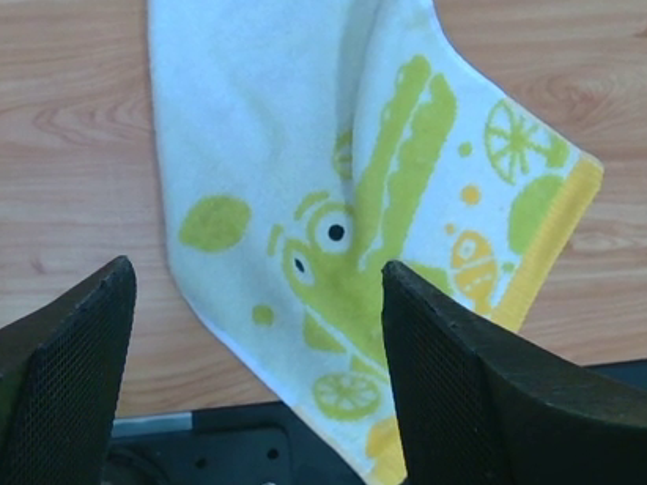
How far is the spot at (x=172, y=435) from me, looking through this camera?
0.344 m
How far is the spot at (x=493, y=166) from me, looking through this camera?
0.369 m
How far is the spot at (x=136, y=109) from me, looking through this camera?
0.327 m
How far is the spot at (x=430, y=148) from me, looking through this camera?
0.360 m
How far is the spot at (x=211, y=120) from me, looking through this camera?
0.329 m
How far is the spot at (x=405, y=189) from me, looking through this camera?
0.360 m
